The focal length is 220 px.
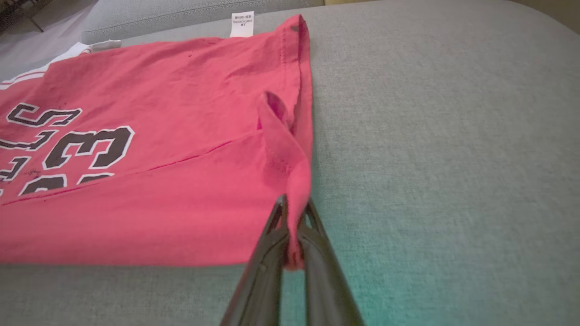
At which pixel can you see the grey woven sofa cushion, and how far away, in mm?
(430, 136), 157 mm

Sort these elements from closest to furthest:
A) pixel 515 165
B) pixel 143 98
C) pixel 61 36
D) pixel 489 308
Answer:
pixel 489 308
pixel 515 165
pixel 143 98
pixel 61 36

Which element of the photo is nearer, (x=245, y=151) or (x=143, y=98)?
(x=245, y=151)

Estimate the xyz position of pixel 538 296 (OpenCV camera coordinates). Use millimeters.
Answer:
(126, 68, 107)

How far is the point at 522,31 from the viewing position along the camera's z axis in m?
0.217

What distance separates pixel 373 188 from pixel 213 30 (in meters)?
0.276

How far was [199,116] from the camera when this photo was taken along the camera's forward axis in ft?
0.588

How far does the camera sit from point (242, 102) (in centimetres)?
18.2

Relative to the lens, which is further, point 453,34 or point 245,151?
point 453,34

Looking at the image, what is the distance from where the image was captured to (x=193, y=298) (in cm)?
12.9

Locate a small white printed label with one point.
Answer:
[243,23]

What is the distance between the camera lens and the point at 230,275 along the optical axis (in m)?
0.132

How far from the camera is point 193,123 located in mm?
176

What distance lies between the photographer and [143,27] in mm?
472

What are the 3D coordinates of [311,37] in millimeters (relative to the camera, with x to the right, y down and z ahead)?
(22, -137, 244)

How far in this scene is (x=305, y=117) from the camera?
0.170 m

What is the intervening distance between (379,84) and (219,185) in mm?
150

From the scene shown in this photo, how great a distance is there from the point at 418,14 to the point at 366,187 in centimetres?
23.6

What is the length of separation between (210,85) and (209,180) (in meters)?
0.100
